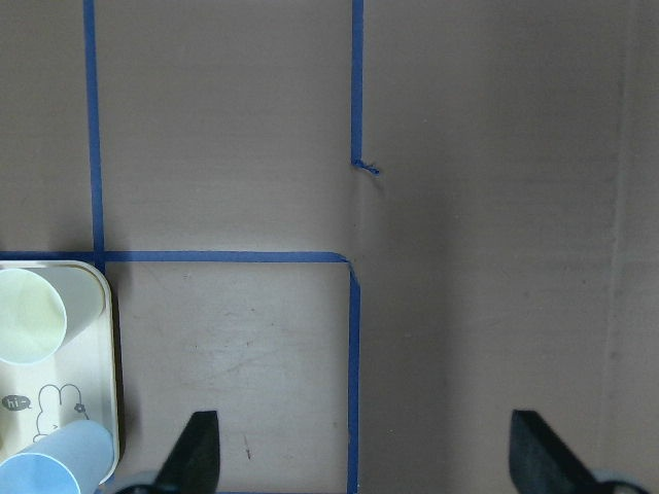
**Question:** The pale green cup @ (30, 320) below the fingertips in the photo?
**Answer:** No

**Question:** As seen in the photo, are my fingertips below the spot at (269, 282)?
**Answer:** Yes

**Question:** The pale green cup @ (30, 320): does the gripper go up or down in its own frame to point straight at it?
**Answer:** Down

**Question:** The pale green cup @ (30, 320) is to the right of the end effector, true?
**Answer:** No

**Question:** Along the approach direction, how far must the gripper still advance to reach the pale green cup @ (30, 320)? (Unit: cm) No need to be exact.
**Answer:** 27 cm

